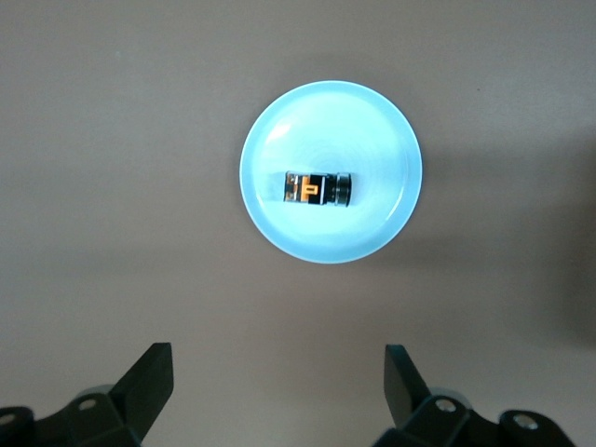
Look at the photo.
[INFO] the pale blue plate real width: 19 cm.
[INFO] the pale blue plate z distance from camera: 37 cm.
